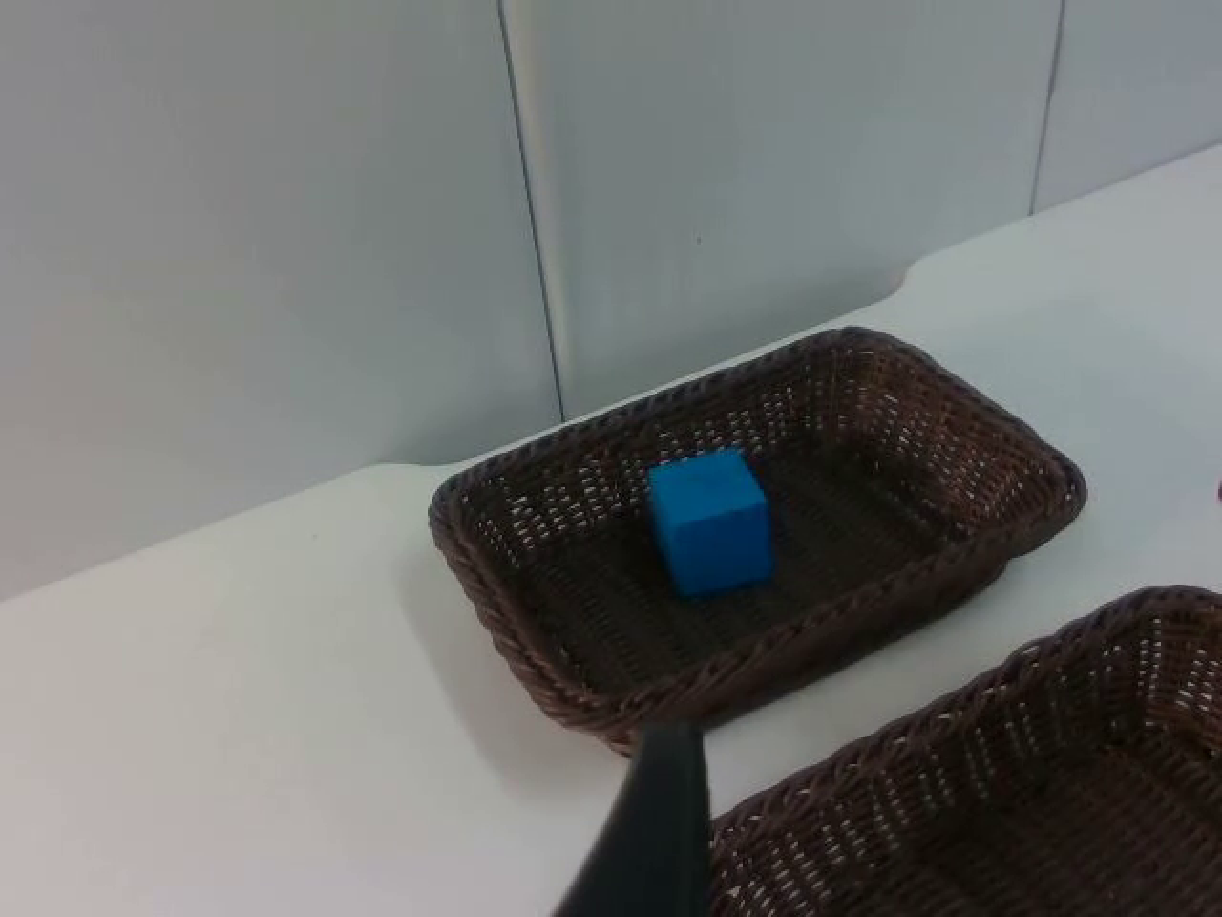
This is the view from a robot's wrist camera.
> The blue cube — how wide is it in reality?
5.5 cm
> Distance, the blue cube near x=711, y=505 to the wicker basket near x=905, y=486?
14.0 cm
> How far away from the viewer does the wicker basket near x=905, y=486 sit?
65.4 cm
